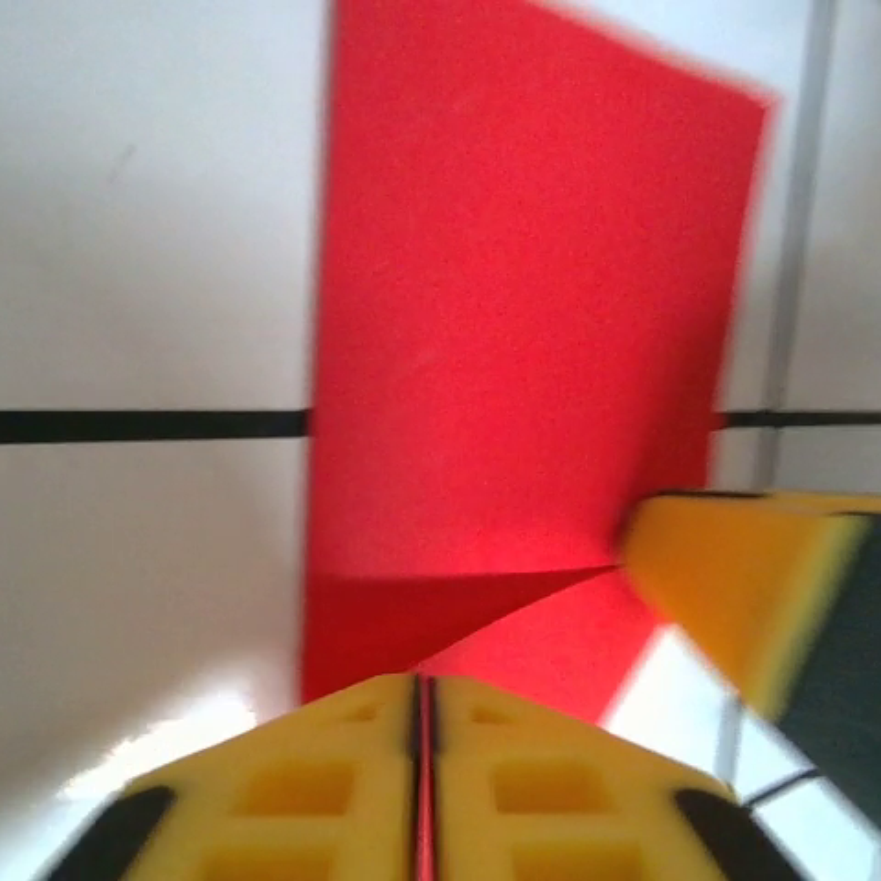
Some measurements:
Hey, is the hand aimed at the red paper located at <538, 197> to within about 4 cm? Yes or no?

no

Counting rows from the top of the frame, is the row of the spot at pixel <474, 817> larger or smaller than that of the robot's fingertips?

The row number is larger for the spot at pixel <474, 817>.

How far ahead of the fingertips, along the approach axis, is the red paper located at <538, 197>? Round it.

Something like 6 cm.

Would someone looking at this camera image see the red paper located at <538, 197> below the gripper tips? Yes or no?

No.

